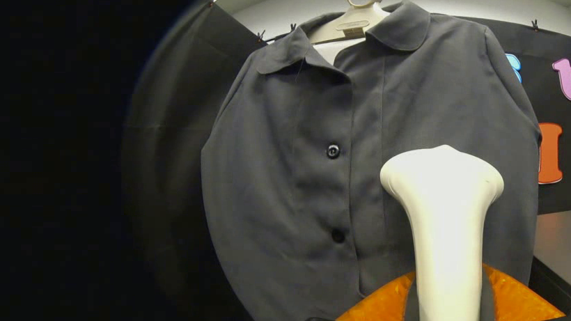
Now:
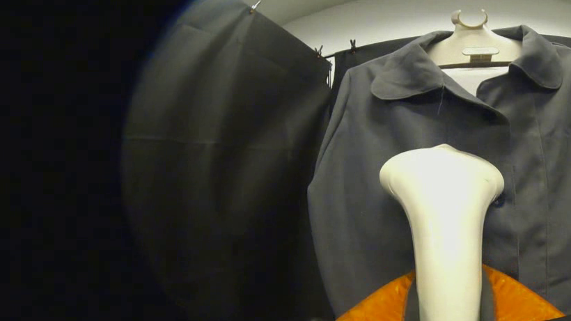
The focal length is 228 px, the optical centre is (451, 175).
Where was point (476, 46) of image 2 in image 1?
[351, 21]
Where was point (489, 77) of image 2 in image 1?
[349, 46]
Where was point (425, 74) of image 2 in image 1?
[294, 50]
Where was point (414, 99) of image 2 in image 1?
[284, 71]
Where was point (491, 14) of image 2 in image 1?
[436, 0]
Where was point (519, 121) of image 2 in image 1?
[365, 81]
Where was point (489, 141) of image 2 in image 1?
[332, 100]
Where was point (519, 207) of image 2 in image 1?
[351, 159]
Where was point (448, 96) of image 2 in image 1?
[305, 65]
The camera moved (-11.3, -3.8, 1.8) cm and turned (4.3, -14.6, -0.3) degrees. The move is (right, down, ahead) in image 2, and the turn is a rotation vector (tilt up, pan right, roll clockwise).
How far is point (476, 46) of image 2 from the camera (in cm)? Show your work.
Match in image 1: (351, 21)
Lens distortion: too large to triangulate
Depth by eye: about 28.4 cm
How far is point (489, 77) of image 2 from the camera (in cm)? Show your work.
Match in image 1: (349, 46)
Lens distortion: too large to triangulate
Depth by eye: about 25.6 cm
